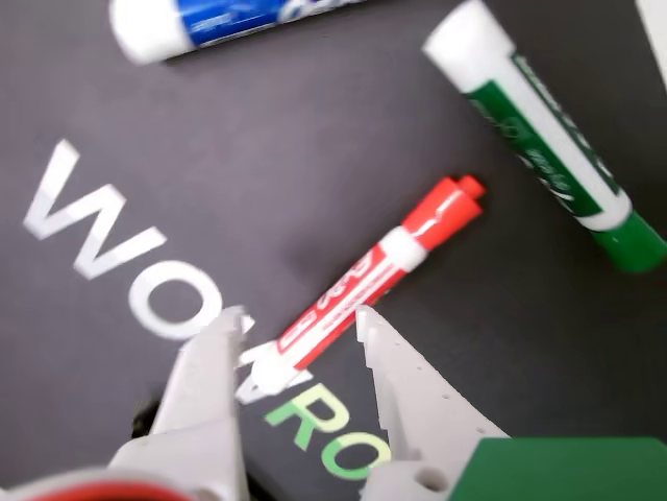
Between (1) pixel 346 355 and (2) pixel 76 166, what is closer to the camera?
(2) pixel 76 166

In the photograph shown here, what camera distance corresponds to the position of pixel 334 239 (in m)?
0.123

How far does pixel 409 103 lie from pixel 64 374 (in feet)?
0.779

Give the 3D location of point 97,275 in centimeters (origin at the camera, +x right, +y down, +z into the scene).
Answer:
(-11.4, 1.2, 12.7)

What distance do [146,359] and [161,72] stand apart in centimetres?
14.7

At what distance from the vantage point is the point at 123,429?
17.2 centimetres

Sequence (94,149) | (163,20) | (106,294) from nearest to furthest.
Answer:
(163,20)
(94,149)
(106,294)

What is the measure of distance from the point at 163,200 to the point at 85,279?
0.201ft

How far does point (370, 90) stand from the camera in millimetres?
100

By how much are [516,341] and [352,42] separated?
0.563 ft

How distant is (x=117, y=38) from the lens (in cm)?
9.1

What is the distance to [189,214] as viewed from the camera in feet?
0.383

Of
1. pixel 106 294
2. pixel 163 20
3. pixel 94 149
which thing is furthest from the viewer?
pixel 106 294

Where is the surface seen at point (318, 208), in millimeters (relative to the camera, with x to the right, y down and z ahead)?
(-4, -19, 117)

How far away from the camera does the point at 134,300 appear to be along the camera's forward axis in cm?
13.3

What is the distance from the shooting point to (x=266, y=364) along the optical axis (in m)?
0.135

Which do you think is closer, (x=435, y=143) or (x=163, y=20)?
(x=163, y=20)

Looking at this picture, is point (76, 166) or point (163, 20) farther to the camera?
point (76, 166)

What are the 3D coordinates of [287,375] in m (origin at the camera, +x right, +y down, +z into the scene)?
(-0.020, 0.065, 0.133)

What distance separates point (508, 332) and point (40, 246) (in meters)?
0.245

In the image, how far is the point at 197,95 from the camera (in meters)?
0.099

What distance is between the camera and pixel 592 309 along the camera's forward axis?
0.139 meters

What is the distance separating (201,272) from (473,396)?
18.1 centimetres
